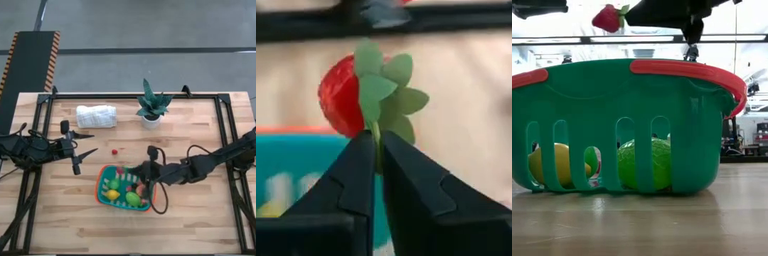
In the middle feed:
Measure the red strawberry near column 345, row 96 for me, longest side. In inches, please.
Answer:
Approx. 1.1 in
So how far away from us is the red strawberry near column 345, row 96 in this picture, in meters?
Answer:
Approx. 0.128 m
